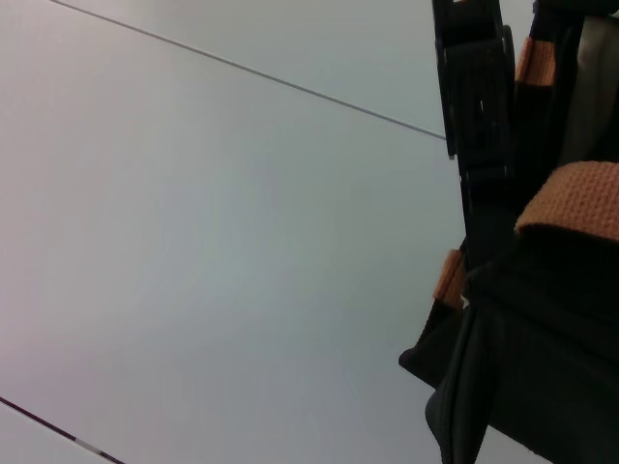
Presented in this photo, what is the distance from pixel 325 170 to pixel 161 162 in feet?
0.508

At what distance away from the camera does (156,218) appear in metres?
0.532

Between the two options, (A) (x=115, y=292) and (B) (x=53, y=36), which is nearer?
(A) (x=115, y=292)

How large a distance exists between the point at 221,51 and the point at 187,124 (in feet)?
0.300

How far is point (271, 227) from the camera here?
20.78 inches

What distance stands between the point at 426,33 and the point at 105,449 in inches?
19.20

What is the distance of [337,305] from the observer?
1.635 ft

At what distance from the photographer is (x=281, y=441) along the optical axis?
0.459 meters

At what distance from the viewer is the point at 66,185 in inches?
21.51

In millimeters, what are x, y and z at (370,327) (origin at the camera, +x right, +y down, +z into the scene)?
(56, 77, 491)

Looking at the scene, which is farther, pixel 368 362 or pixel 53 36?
pixel 53 36

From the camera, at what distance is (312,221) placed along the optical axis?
530 mm

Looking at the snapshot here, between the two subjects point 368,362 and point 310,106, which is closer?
point 368,362

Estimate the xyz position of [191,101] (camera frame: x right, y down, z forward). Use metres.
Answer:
(-0.110, -0.132, 0.583)

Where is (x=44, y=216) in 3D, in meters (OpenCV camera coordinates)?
(-0.232, -0.017, 0.534)

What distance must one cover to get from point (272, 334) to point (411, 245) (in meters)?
0.145

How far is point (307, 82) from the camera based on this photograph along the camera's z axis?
0.590 m

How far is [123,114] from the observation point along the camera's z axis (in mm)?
577

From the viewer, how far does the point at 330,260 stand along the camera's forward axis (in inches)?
20.25

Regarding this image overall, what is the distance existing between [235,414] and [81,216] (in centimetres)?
22.6

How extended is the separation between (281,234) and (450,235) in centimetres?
14.9
